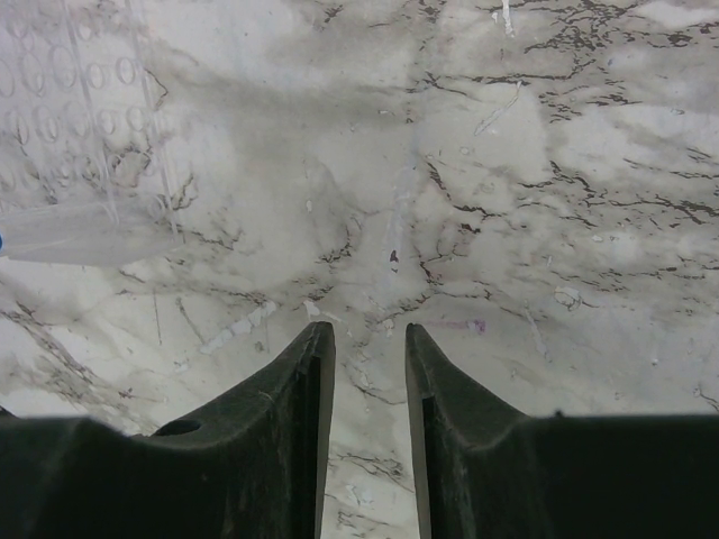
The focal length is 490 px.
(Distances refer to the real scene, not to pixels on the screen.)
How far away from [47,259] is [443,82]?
9.70 inches

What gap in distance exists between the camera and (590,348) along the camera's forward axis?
156 mm

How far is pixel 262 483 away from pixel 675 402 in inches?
5.58

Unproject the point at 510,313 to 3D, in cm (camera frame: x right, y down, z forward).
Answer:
(5.2, 1.5, 16.5)

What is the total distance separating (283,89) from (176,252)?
0.097m

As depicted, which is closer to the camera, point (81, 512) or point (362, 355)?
point (81, 512)

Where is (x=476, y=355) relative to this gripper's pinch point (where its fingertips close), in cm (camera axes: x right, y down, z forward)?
(4.0, 1.2, 2.7)

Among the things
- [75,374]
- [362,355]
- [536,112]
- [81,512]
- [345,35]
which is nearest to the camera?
[81,512]

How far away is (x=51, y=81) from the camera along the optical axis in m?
0.235

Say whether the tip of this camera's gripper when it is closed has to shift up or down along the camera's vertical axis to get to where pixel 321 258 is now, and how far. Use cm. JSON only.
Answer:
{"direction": "up", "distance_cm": 2.4}

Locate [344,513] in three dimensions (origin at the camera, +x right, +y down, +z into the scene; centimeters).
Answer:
(-0.7, 11.9, 23.6)

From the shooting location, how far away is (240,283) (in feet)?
0.720

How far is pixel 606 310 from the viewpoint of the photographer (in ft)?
0.493

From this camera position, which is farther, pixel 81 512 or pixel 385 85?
pixel 385 85

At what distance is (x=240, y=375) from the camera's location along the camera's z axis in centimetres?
23.8

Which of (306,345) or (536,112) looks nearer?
(306,345)

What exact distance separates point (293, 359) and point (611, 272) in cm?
10.1

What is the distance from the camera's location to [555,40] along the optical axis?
13.5cm

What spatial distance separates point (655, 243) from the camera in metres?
0.138

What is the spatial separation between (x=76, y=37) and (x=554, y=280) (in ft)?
0.734

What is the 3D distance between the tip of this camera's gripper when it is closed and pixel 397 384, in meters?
0.056

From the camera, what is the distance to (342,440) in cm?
22.1

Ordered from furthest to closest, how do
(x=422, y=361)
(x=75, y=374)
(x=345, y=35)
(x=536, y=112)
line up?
(x=75, y=374)
(x=345, y=35)
(x=536, y=112)
(x=422, y=361)

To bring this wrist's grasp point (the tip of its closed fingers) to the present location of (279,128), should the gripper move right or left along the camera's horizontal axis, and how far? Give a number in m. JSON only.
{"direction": "left", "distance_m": 0.033}

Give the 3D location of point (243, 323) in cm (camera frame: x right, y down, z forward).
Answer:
(-5.3, 2.5, 22.7)

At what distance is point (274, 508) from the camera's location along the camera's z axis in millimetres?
72

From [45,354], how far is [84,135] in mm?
159
